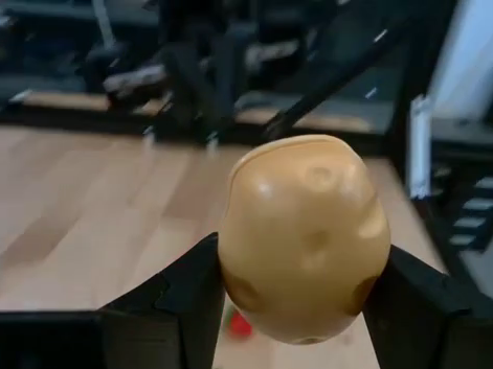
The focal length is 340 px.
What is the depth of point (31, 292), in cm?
31.2
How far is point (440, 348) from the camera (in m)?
0.06
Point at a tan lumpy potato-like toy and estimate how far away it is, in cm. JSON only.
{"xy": [306, 241], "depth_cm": 7.6}
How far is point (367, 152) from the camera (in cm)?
58.6
